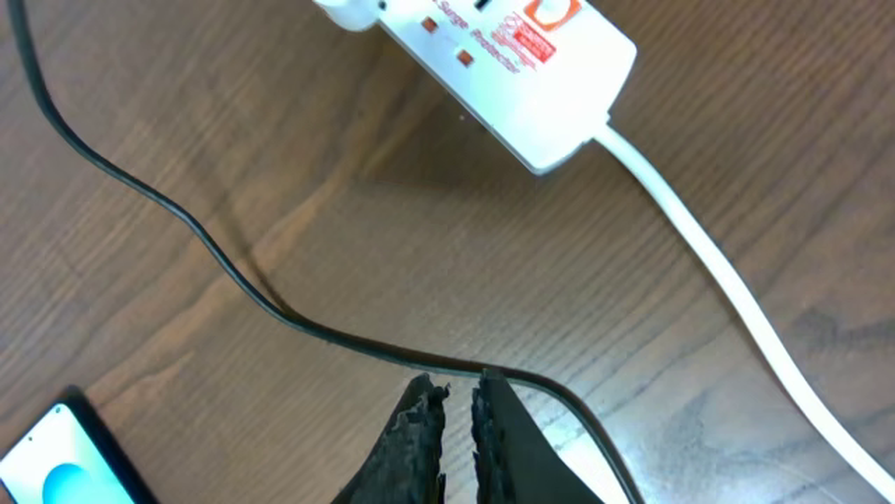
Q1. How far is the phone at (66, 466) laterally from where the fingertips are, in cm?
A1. 21.7 left

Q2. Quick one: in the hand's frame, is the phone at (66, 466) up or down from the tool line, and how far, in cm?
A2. 14.9 down

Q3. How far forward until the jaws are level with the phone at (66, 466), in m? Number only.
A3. 0.110

